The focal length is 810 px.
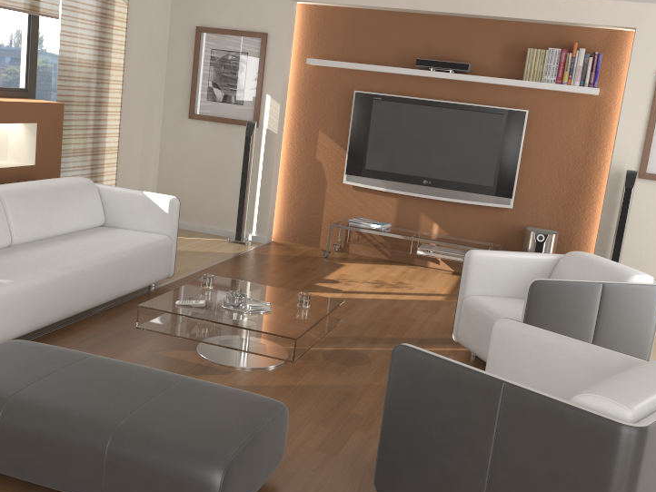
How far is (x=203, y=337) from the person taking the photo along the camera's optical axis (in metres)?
4.24

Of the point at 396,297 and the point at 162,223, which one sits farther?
the point at 396,297

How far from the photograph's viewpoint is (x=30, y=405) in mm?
2801

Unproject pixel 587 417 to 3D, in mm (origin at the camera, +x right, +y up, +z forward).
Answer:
(791, -523, 2485)

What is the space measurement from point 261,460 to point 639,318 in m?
2.67

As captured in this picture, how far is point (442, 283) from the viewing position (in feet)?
23.1

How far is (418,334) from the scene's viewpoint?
17.8ft

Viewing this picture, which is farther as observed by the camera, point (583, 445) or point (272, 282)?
point (272, 282)

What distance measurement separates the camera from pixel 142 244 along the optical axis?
17.7ft

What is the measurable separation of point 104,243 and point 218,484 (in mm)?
2988

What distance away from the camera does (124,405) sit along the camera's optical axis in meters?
2.86

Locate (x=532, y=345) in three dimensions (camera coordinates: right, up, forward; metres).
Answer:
(0.85, -0.41, 3.36)

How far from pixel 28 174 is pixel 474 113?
3.84m

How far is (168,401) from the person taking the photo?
9.63 ft

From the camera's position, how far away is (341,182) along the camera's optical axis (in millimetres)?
7811

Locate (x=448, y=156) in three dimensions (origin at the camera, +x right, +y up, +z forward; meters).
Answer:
(1.10, 0.82, 7.39)

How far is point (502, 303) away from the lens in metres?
4.93

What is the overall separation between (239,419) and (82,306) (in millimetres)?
2206

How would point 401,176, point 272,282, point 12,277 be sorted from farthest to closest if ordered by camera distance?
1. point 401,176
2. point 272,282
3. point 12,277

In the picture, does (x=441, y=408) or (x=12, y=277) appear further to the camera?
(x=12, y=277)

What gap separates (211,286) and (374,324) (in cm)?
130

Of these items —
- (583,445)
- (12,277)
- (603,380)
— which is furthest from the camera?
(12,277)

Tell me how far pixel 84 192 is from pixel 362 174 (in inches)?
112
